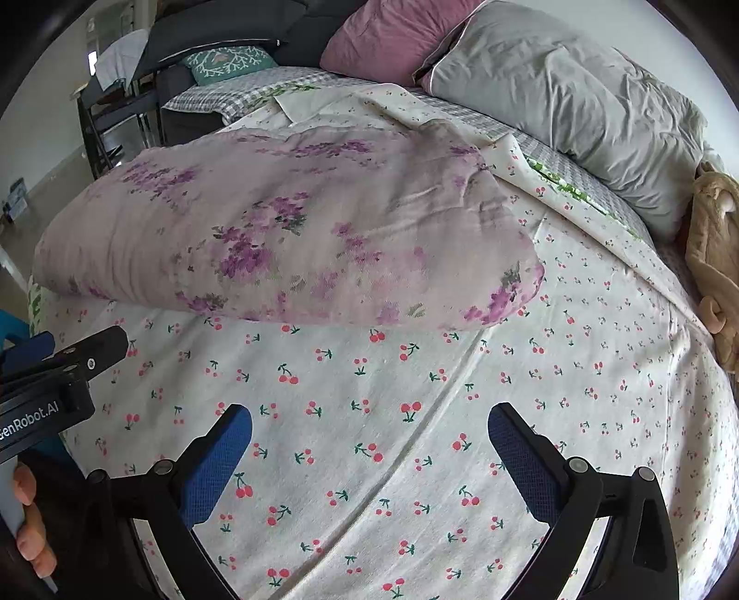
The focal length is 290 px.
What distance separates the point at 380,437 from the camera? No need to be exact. The point at 380,437 sits about 18 centimeters away.
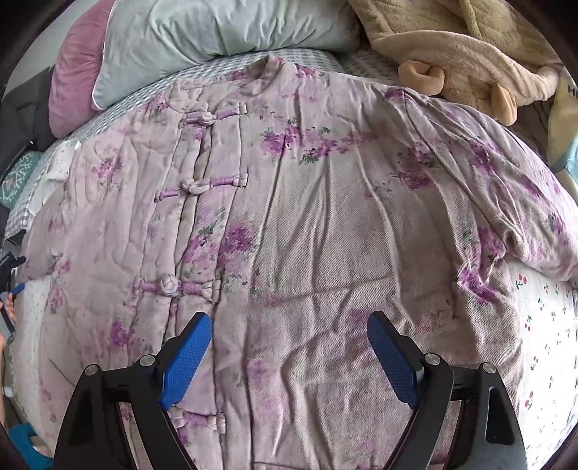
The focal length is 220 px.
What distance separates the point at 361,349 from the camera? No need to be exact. The point at 361,349 sits about 13 centimeters away.
